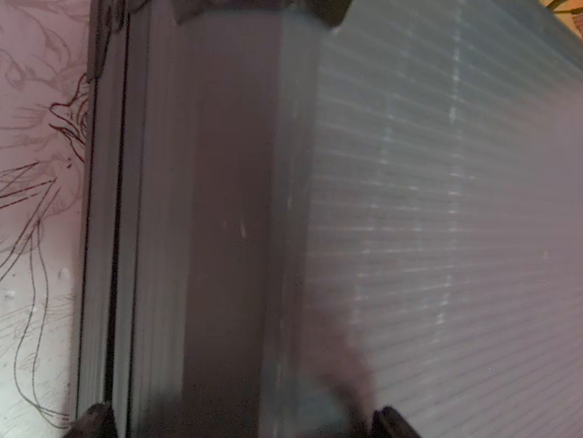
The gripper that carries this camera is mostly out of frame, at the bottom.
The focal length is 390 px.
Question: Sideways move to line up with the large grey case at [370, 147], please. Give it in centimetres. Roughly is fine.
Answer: 3 cm to the right.

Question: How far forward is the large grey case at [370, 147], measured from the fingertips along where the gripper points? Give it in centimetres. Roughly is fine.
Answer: 2 cm.

